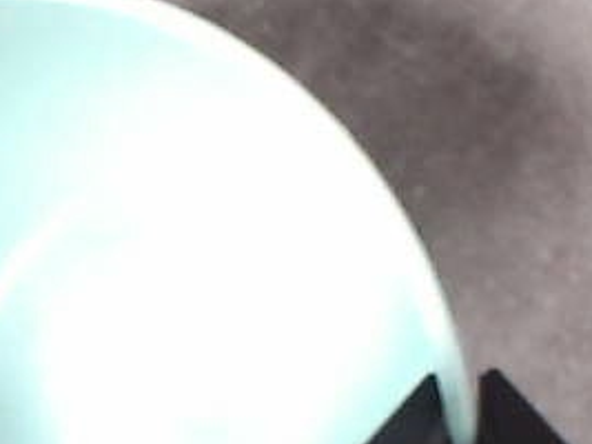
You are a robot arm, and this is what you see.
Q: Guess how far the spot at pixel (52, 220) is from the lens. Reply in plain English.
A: It's about 16.9 centimeters away.
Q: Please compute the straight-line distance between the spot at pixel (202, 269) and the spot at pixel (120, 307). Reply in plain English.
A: Looks like 1.5 centimeters.
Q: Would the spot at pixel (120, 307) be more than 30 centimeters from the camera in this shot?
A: no
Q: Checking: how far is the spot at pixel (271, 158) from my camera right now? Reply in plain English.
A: Around 14.8 centimeters.
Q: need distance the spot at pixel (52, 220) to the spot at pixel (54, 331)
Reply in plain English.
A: About 1.9 centimeters apart.
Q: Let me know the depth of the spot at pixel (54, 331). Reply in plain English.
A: Estimated at 17.4 centimeters.
